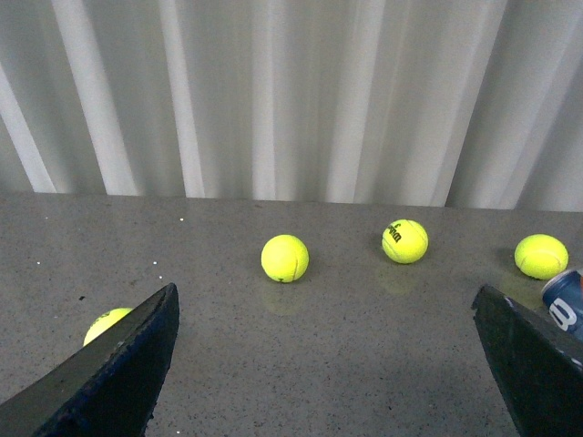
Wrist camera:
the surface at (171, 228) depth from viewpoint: 63 cm
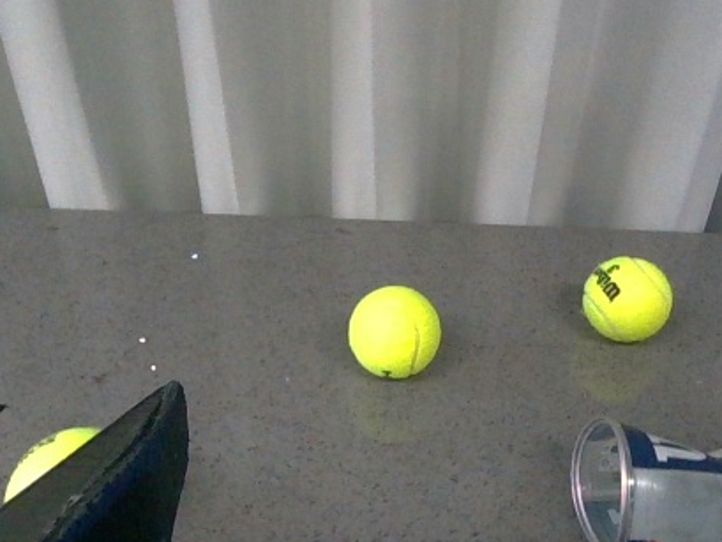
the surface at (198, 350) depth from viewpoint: 55 cm
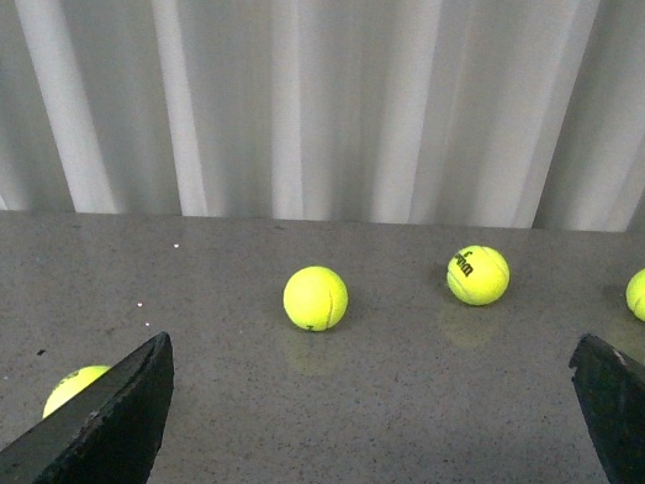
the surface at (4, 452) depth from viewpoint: 7 cm
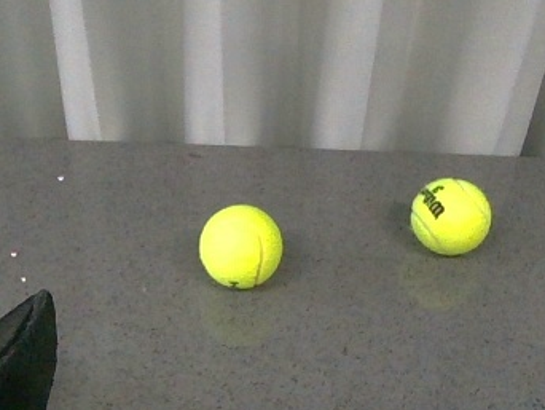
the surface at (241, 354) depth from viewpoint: 47 cm
